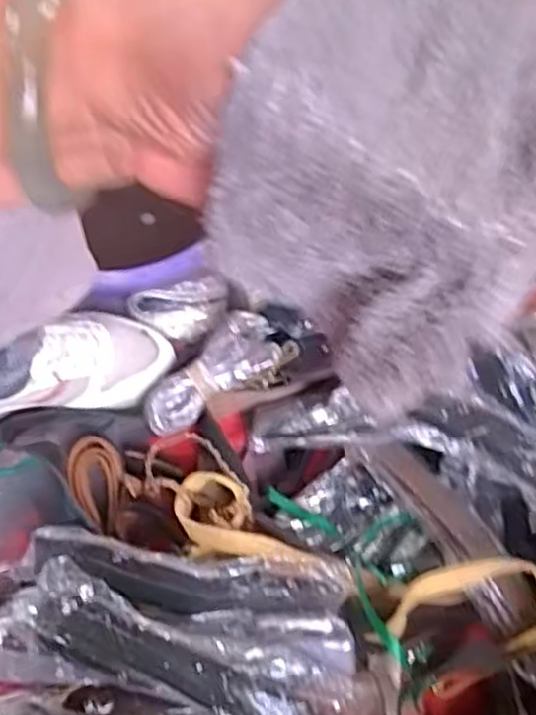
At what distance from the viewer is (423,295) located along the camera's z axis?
205 millimetres

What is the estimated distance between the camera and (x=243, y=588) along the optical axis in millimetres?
598

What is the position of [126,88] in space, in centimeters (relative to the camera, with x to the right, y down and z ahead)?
(-3.6, -6.8, 19.6)

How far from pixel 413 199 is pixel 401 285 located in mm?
35

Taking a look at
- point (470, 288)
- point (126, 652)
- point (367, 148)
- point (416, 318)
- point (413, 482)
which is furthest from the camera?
point (413, 482)

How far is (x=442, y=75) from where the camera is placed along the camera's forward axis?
0.176m

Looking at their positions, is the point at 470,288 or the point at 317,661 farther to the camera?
the point at 317,661

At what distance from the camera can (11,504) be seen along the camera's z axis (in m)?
0.693

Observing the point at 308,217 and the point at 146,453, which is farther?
the point at 146,453

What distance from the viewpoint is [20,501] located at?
2.276 feet

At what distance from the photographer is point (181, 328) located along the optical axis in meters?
0.761

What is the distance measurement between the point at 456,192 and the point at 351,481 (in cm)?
53.2

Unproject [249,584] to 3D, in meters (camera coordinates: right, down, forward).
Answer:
(-0.015, 0.176, 0.596)

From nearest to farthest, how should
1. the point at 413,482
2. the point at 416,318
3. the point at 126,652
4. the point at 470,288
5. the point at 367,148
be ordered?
the point at 367,148 → the point at 470,288 → the point at 416,318 → the point at 126,652 → the point at 413,482

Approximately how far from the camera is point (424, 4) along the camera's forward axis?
7.22 inches

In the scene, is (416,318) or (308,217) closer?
(308,217)

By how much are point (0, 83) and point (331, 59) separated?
4.01 inches

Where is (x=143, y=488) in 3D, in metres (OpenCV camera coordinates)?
(-0.113, 0.118, 0.689)

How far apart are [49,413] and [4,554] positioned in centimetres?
13.3

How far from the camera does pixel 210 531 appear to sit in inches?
24.74

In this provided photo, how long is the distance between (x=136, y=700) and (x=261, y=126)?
1.784ft

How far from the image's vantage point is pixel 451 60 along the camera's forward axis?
17.8 centimetres

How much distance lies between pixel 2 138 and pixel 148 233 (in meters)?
0.571
